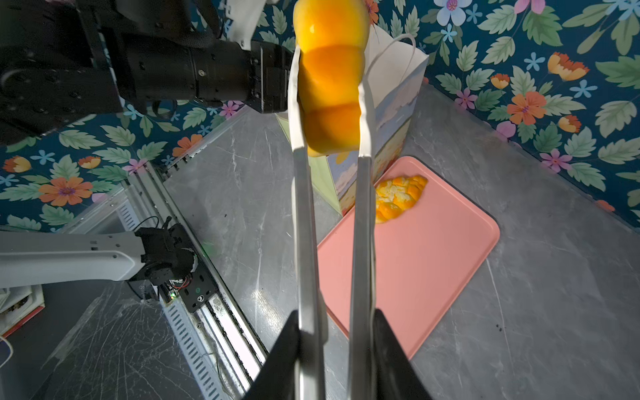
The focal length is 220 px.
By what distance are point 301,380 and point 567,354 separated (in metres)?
0.59

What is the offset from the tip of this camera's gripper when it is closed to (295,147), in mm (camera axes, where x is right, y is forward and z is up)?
(-19, 20, 73)

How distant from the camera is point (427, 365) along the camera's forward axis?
42.3cm

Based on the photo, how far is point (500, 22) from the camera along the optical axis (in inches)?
17.38

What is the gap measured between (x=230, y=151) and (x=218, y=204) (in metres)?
0.15

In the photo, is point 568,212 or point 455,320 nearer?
point 455,320

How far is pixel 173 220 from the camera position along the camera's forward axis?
1.869ft

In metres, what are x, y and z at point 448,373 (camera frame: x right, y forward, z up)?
(0.209, 0.416, -0.312)

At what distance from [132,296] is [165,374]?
0.18 meters

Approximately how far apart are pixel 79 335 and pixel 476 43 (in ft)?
3.48

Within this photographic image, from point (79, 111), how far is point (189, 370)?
1.622 feet

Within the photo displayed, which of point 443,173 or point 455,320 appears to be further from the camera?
point 443,173

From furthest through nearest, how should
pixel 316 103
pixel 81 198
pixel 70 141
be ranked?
pixel 81 198 > pixel 70 141 > pixel 316 103

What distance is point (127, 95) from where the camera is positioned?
0.20m

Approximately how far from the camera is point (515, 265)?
1.524 ft

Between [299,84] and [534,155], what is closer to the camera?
[299,84]

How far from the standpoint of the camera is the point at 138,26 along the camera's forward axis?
16.7cm

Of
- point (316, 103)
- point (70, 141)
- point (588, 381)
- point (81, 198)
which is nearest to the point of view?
point (316, 103)

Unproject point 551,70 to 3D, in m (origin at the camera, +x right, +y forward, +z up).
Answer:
(0.411, 0.428, 0.222)

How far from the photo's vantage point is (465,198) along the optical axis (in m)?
0.51

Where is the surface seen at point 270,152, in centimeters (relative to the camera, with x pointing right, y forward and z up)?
(-17.6, 61.3, 10.5)

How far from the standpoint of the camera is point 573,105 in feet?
1.43

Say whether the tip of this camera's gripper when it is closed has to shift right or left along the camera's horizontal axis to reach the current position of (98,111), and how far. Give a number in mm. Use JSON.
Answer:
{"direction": "left", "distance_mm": 186}

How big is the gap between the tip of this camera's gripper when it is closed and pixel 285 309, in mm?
439

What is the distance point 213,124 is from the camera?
2.314 ft

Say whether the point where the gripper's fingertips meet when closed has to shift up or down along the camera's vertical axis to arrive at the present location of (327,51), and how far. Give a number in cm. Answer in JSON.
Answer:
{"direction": "up", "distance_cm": 13.1}
